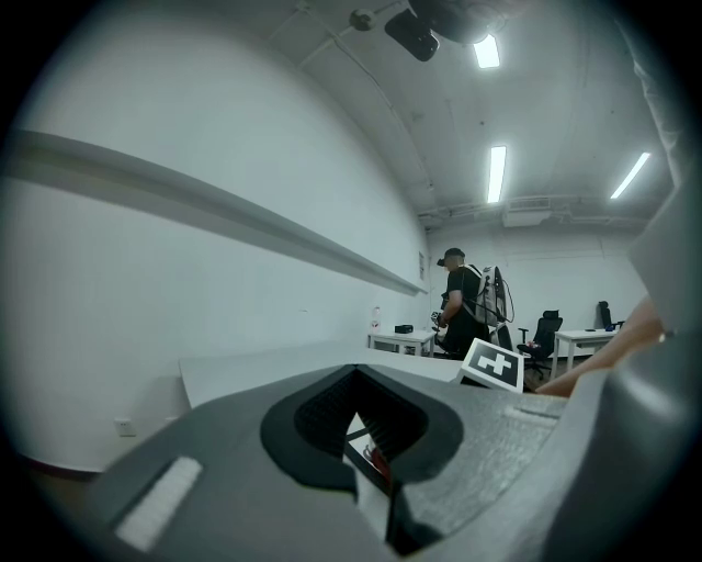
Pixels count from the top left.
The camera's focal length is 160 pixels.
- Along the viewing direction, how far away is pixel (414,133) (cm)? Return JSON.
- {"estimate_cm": 162.9}
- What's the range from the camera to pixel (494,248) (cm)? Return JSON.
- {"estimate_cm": 274.5}
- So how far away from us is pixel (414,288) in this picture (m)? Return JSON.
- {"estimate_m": 2.685}
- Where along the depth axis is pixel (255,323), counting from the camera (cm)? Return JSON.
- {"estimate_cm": 77.7}
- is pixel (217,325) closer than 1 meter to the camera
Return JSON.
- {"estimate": true}
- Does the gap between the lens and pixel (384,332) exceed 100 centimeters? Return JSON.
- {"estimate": true}
